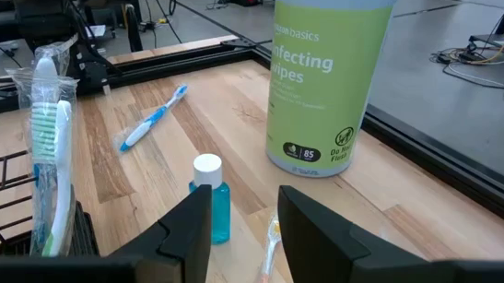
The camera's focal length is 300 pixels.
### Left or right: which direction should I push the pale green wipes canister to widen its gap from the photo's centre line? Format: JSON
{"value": "right"}

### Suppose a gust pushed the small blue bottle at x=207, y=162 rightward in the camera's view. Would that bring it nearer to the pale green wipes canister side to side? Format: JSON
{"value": "yes"}

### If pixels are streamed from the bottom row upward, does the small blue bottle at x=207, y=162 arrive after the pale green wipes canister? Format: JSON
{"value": "no"}

